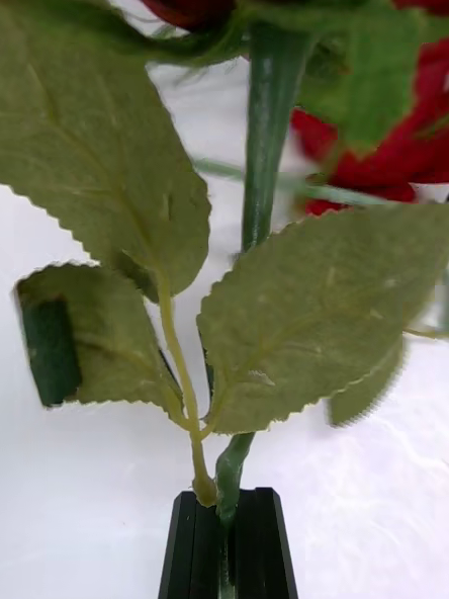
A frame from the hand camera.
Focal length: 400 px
What's the camera depth reading for the spot at x=293, y=153?
A: 90 centimetres
B: 43 centimetres
C: 21 centimetres
C
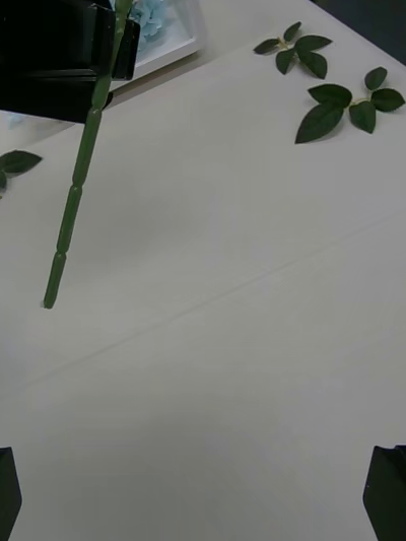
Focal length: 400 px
What's the camera depth reading for the spot at x=186, y=130?
A: 63 centimetres
B: 125 centimetres
C: 500 centimetres
D: 250 centimetres
A
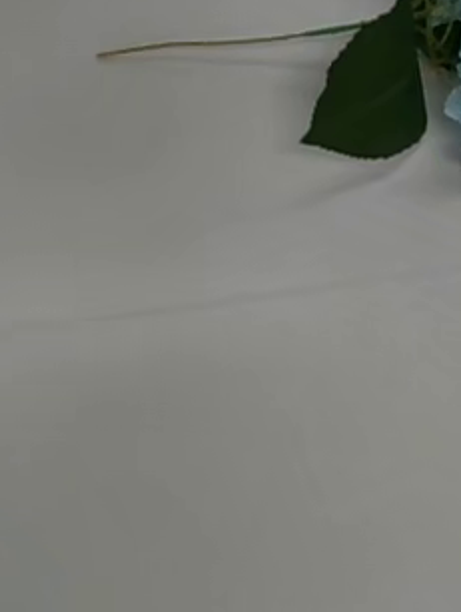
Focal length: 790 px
What's the camera depth reading for the spot at x=218, y=421?
A: 80 centimetres
B: 42 centimetres
B
